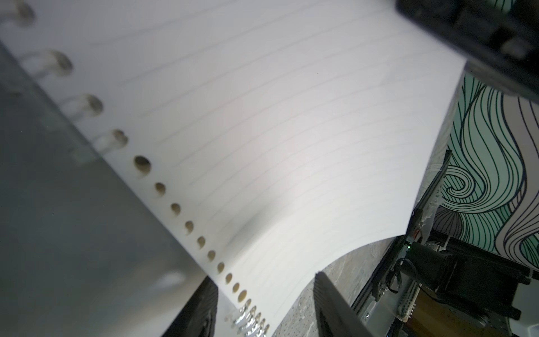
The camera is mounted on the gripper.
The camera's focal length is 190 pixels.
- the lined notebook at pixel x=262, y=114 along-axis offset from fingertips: 0.025 m
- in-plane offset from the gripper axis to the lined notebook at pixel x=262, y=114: 0.002 m to the left, 0.071 m up
